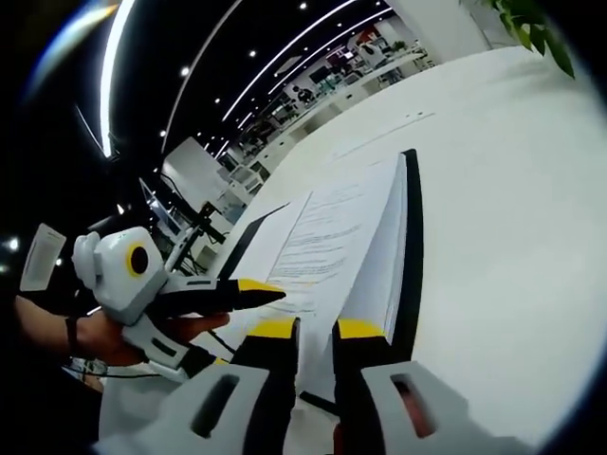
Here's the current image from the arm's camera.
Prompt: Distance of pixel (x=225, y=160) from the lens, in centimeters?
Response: 503.9 centimeters

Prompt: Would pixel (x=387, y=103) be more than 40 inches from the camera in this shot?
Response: nope

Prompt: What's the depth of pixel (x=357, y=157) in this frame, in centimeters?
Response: 36.6 centimeters

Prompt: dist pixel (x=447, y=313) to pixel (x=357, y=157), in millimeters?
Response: 330 millimeters

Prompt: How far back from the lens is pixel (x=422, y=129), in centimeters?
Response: 26.9 centimeters

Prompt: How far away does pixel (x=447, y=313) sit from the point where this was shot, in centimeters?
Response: 10.2 centimeters

